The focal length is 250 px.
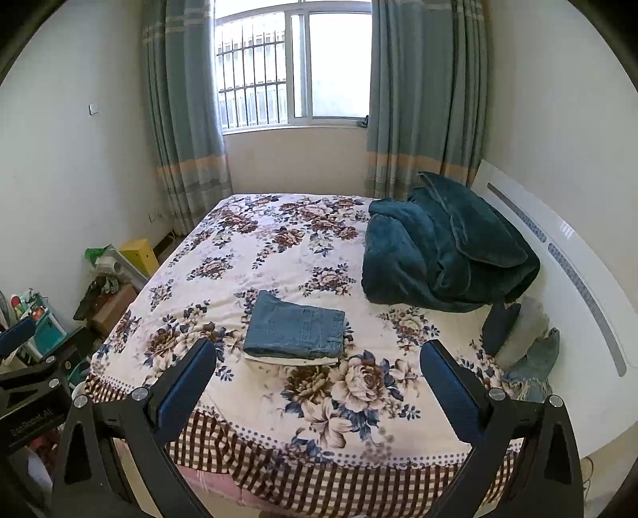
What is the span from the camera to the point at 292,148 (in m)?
1.639

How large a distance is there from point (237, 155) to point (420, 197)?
1.404 meters

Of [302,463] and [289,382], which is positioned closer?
[302,463]

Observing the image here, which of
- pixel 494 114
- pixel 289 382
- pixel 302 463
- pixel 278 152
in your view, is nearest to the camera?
pixel 302 463

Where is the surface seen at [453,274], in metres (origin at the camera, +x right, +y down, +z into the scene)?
(0.472, 0.021, 0.745)

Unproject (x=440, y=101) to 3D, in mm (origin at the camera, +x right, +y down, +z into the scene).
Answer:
(801, -1068, 1146)

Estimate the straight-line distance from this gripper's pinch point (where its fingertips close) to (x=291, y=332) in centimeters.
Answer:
59.3

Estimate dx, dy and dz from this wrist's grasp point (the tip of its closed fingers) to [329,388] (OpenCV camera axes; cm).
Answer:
(3.7, 29.9, 49.5)

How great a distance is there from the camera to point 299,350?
25.69 inches

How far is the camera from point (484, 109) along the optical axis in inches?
42.82

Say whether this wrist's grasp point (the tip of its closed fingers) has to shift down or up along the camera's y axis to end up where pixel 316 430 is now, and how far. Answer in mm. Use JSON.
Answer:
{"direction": "down", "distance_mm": 380}

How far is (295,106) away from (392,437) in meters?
1.977

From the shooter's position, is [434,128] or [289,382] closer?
[289,382]

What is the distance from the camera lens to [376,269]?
33.45 inches

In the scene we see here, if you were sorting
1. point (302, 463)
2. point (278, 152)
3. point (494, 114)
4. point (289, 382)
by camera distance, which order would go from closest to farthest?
point (302, 463) → point (289, 382) → point (494, 114) → point (278, 152)

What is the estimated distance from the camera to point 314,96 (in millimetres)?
1468

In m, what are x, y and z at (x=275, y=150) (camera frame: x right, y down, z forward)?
(-0.305, -0.879, 1.669)

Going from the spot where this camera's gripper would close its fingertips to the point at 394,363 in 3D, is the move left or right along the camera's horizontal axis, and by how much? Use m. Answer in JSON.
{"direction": "right", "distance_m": 0.238}

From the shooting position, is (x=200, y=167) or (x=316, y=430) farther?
(x=200, y=167)

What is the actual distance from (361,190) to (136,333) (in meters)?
1.672

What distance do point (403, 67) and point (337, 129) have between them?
65.6cm

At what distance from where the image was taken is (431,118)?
1.246 metres

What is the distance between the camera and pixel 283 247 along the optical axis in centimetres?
114.6

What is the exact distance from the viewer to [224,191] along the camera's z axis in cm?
185.9

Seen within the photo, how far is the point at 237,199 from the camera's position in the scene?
163.5 cm

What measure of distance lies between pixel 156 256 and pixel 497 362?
2485 mm

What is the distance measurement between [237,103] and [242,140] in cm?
39.1
